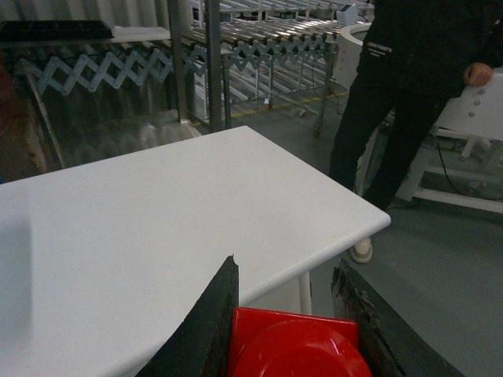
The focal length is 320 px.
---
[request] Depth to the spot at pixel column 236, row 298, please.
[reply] about 3.1 inches
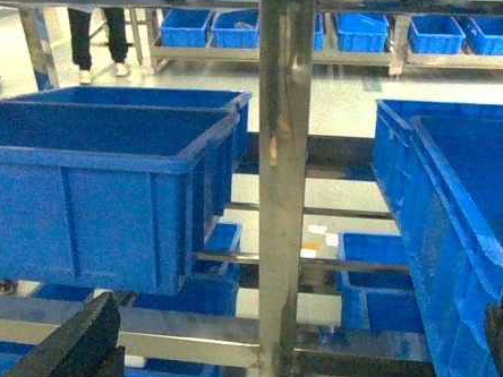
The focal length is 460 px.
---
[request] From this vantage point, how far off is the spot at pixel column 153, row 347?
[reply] about 20.0 inches
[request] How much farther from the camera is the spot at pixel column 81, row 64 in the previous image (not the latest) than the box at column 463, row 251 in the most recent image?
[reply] 42.5 inches
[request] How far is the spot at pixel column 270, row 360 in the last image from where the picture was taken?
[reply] about 19.4 inches
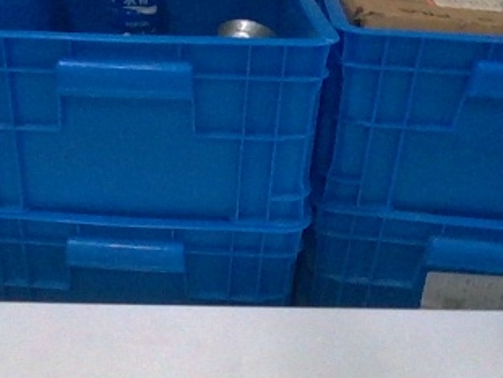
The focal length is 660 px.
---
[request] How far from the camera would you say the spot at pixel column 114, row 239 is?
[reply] about 22.7 inches
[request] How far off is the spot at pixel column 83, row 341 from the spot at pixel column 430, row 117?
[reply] about 13.5 inches
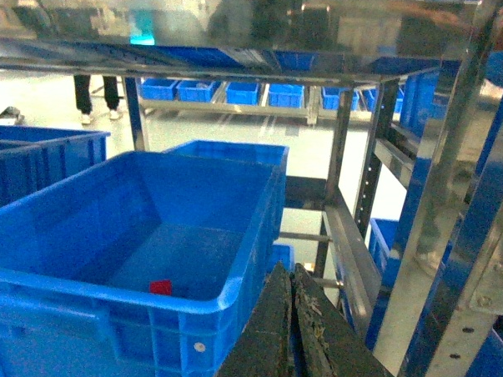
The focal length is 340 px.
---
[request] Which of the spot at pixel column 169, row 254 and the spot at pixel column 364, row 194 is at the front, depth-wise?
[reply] the spot at pixel column 169, row 254
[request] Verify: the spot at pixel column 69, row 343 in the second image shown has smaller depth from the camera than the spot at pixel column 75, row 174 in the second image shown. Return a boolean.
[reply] true
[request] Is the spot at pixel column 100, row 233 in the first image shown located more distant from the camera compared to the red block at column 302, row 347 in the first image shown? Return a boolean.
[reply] true
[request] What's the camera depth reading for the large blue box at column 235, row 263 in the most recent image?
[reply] about 13.0 inches
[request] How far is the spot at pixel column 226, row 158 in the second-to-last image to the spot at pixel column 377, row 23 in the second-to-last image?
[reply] about 6.6 inches
